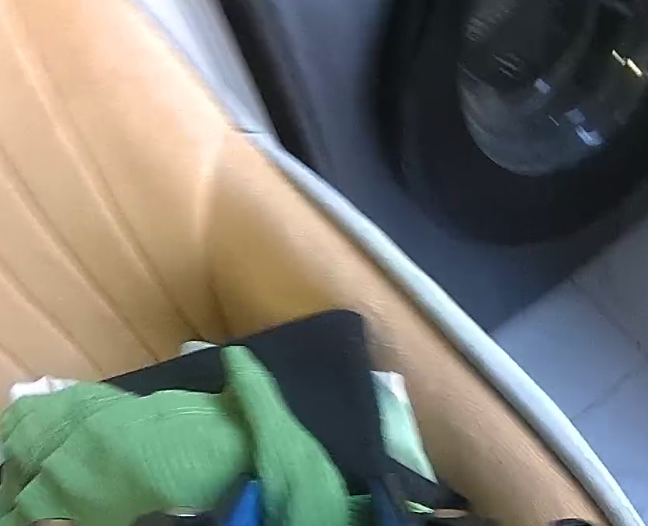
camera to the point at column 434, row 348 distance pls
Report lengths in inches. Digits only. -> 7.6
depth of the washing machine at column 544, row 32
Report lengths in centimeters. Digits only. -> 60.1
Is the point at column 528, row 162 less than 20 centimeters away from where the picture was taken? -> No.
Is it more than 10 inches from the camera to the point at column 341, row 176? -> Yes.
